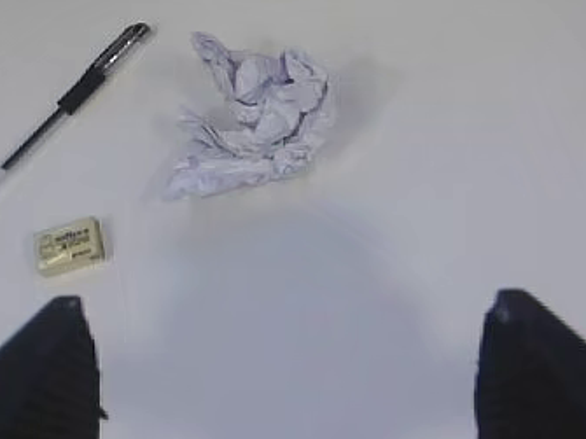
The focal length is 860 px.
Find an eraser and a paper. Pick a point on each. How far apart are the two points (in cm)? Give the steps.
Eraser: pixel (69, 245), depth ≈ 43.5 cm
Paper: pixel (261, 119), depth ≈ 43.2 cm
Difference across the image ≈ 11.6 cm
Depth difference = 43.5 - 43.2 = 0.3 cm
Distance = sqrt(difference across the image^2 + depth difference^2) = sqrt(11.6^2 + 0.3^2) = 11.6 cm
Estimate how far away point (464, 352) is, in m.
0.388
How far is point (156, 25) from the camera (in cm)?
50.4
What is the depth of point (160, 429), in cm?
39.7
